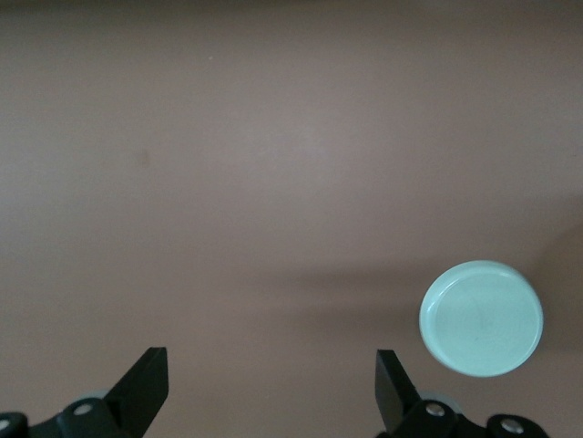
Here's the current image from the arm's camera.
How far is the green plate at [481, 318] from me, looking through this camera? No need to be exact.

21 inches.

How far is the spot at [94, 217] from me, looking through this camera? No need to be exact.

23 inches.

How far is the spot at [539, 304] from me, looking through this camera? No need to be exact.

21 inches.

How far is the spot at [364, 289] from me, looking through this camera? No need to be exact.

22 inches.

